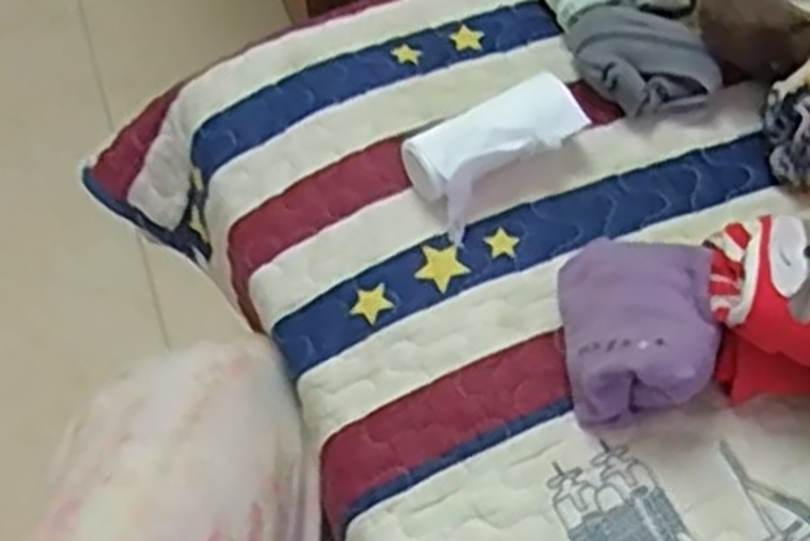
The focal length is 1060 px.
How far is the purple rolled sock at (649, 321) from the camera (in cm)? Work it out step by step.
Edge pixels: (607, 239), (607, 425)
Actual size ≈ 8.3 cm
Size in pixels = 425 - 239 = 186 px
Distance from the camera = focal length · actual size / size in pixels = 1060 · 8.3 / 186 = 47.3 cm
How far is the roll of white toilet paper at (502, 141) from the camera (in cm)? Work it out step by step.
Edge pixels: (421, 198), (571, 91)
Actual size ≈ 9.4 cm
Size in pixels = √((571 - 421)² + (198 - 91)²) = 184 px
Distance from the camera = focal length · actual size / size in pixels = 1060 · 9.4 / 184 = 54.2 cm
